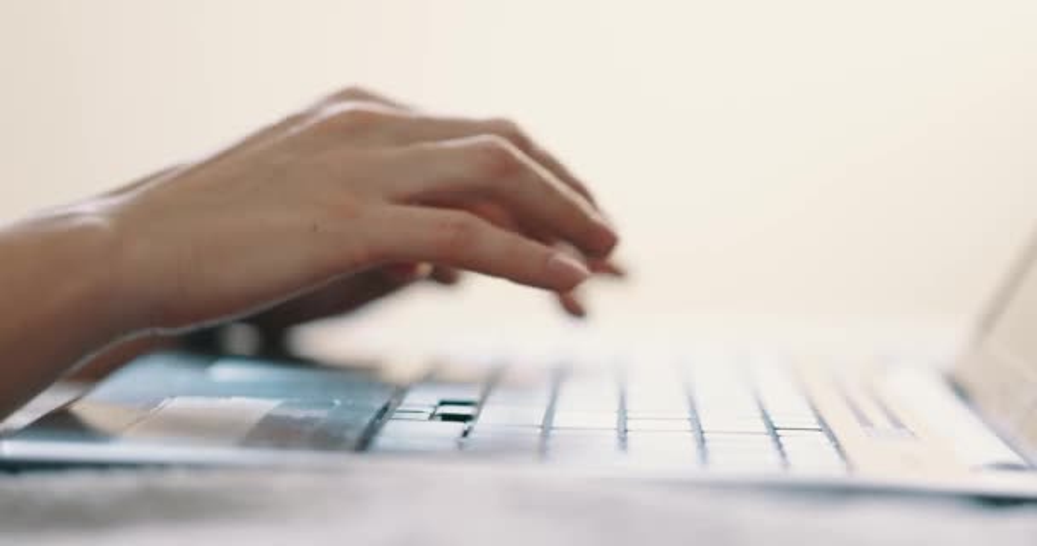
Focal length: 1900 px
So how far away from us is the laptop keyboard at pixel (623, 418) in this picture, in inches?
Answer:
17
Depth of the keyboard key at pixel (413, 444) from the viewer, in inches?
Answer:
16
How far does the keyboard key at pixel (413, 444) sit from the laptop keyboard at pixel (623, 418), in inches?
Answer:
2
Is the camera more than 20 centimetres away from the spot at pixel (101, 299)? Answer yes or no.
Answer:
yes
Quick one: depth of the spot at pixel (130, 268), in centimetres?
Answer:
43
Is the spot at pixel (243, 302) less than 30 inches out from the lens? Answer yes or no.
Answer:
yes
